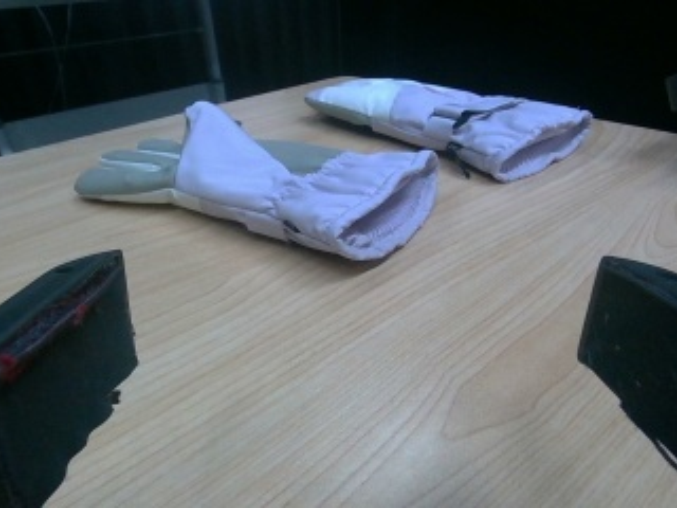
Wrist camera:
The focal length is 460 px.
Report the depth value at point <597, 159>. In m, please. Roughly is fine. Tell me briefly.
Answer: The camera is separated from point <597, 159> by 0.35 meters.
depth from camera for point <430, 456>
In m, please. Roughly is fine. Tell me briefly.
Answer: Along the camera's viewing axis, point <430, 456> is 0.15 meters out.
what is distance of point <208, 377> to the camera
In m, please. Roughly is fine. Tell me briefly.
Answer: The distance between the lens and point <208, 377> is 0.18 meters.
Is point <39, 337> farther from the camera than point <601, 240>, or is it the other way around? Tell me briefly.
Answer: Ranking point <39, 337> and point <601, 240> by depth, the farther comes out as point <601, 240>.
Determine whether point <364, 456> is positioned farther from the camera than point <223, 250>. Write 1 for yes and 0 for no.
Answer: 0
